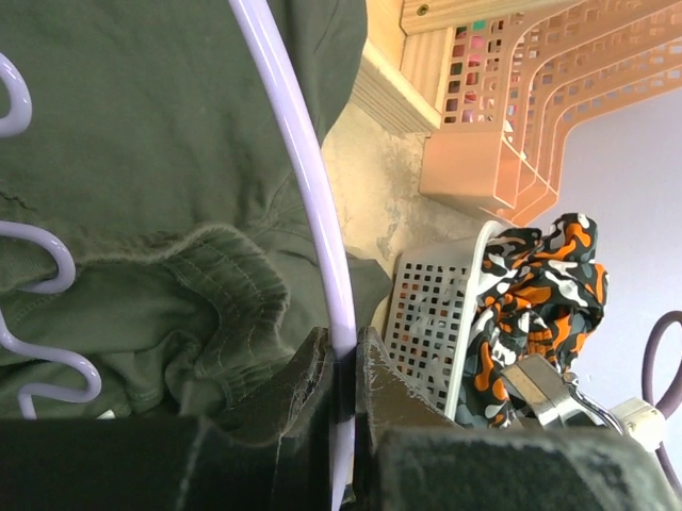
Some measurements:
For this image, determine the depth of the spot at pixel (168,64). Roughly is fine. Use a full sentence.
The spot at pixel (168,64) has a depth from the camera of 24cm.
What's the depth of the spot at pixel (356,200) in this frame? Roughly is fine. Use a full sentence.
Looking through the camera, the spot at pixel (356,200) is about 42cm away.
Please compute the straight-line distance between the spot at pixel (380,385) and the spot at pixel (544,28). Roughly is fine. Use a full sentence.
distance from the spot at pixel (380,385) to the spot at pixel (544,28) is roughly 67cm
Estimate how far from the lens the spot at pixel (368,306) is. Roughly is fine. Use a full sentence.
Relative to the camera, the spot at pixel (368,306) sits at a depth of 43cm.
Distance of the spot at pixel (220,31) from camera < 10cm? (yes/no)
no
80cm — is the spot at pixel (452,184) closer than that to the camera? (yes/no)
yes
How far from the camera would you say the spot at pixel (380,385) is? Roughly is fine. Use a full sentence.
The photo places the spot at pixel (380,385) at a depth of 9cm.
